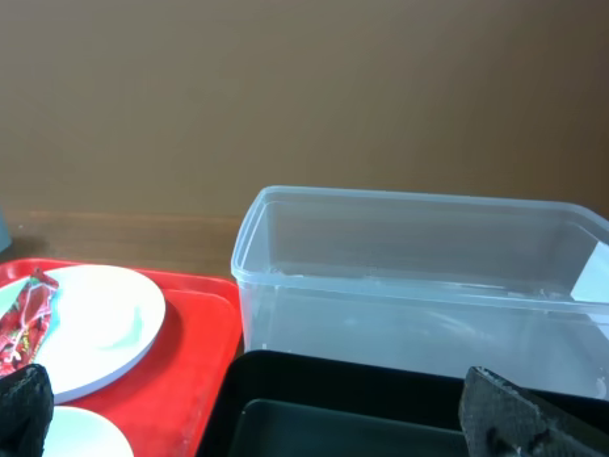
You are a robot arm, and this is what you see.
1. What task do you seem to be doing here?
I seem to be sorting or moving items between the dishes and containers.
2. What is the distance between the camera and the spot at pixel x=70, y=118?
56.6cm
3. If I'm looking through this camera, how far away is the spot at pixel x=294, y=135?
58.4cm
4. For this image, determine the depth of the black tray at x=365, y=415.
31.6cm
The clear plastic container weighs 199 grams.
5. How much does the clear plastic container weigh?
199 grams
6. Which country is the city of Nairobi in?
Kenya
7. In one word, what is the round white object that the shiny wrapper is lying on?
Plate
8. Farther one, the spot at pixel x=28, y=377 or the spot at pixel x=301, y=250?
the spot at pixel x=301, y=250
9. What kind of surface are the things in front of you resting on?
A brown tabletop
